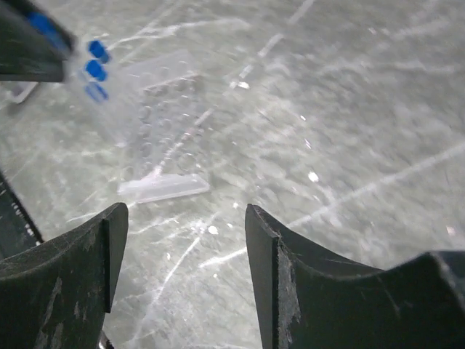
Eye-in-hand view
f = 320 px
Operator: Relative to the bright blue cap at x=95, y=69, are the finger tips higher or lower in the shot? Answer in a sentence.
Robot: In the shot, the finger tips appear lower than the bright blue cap at x=95, y=69.
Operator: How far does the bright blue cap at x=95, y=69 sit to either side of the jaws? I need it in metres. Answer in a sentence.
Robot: Measured left/right from the fingertips, the bright blue cap at x=95, y=69 sits 0.079 metres to the left.
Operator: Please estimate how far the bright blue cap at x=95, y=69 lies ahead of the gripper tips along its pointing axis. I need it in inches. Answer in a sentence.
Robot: Measured along the approach axis, the fingertips are short of the bright blue cap at x=95, y=69 by 5.9 inches.
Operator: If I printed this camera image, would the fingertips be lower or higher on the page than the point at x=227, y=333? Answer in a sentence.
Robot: In the camera image, the fingertips appear higher than the point at x=227, y=333.
